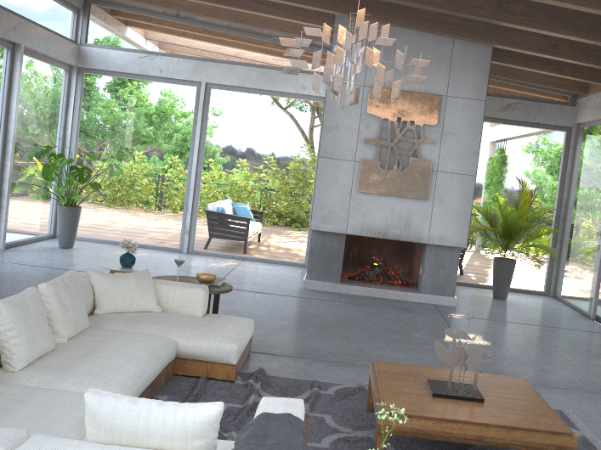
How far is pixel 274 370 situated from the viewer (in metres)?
5.75

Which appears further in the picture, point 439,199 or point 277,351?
point 439,199

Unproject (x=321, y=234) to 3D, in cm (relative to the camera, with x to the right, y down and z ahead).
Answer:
(28, 13, 985)

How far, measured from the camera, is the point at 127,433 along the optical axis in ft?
8.88

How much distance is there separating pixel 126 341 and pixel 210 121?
7.36m

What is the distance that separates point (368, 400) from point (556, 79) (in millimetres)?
7612

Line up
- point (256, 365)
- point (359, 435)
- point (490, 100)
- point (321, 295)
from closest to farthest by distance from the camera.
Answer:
point (359, 435) < point (256, 365) < point (321, 295) < point (490, 100)

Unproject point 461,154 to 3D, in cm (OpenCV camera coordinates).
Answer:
(206, -90, 954)

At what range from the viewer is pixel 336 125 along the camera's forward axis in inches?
378

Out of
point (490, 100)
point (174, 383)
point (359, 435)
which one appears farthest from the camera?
point (490, 100)

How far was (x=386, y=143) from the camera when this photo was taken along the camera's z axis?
9.55m

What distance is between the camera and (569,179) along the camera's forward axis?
1153cm

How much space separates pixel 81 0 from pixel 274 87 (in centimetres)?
321

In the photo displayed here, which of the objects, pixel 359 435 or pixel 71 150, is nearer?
pixel 359 435

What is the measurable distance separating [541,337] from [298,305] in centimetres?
272

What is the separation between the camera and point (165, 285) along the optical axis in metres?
6.05

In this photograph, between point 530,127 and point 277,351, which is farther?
point 530,127

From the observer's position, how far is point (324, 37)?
411 cm

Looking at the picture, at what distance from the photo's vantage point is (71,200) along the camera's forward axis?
36.2 feet

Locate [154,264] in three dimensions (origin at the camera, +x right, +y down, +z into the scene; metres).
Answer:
(-1.98, 0.54, 10.42)

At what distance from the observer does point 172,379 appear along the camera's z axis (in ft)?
17.1

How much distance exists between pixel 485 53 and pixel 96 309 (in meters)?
6.09

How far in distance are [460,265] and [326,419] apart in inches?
294
